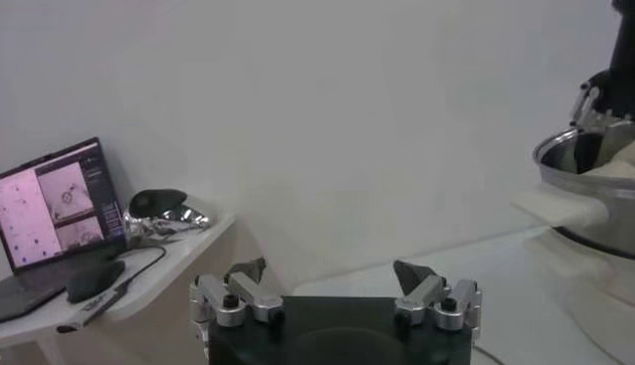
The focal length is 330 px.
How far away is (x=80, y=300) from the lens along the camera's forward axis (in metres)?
0.49

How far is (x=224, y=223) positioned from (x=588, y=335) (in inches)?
24.01

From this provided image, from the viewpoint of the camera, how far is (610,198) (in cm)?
28.2

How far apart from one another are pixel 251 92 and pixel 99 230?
48.8 centimetres

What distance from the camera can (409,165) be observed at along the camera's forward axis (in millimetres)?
665

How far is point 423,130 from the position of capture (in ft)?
2.12

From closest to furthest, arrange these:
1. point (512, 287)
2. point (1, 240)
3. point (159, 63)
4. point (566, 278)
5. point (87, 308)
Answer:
point (566, 278) → point (87, 308) → point (512, 287) → point (159, 63) → point (1, 240)

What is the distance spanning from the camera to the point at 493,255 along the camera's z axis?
1.994 feet

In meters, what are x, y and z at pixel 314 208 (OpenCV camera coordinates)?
(-0.006, 0.057, 0.717)

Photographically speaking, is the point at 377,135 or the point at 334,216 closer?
the point at 377,135

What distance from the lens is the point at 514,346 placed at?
413mm

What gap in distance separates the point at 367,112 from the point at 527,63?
298 millimetres

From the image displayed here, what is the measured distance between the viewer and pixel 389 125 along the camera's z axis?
652mm

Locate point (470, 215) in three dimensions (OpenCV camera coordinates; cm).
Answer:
(31.2, 6.7, 67.0)

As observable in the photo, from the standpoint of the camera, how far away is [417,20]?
0.60m

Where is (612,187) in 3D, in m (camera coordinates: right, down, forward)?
(0.250, 0.004, 0.277)

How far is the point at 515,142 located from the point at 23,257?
3.796 feet

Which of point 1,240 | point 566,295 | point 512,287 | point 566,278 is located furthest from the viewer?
point 1,240

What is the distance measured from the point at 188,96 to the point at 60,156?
35.5 cm

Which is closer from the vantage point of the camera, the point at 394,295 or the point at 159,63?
the point at 394,295

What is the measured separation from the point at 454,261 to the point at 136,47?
0.78m

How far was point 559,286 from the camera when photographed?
18.93 inches

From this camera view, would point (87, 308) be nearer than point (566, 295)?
Yes
